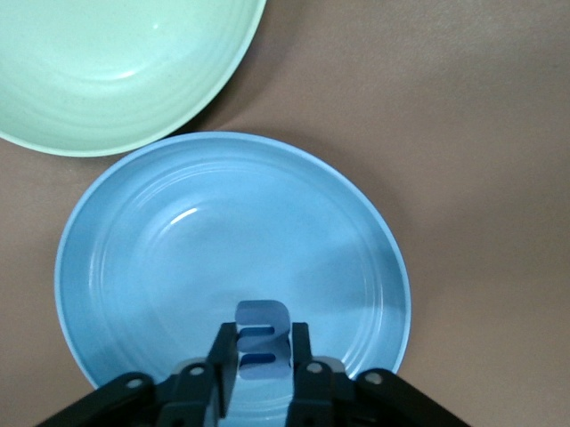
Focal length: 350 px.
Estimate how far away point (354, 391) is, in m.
0.109
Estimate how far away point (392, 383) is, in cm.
10.5
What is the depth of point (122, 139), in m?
0.179
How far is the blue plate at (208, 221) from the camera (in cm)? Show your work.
Real size ≈ 18.6 cm
Edge pixels: (56, 262), (398, 249)
Size in the image = √((398 − 56)² + (262 − 249)²) = 342 px
Distance = focal length × real size ÷ size in the image = 350 × 18.6 ÷ 342 = 19.0 cm
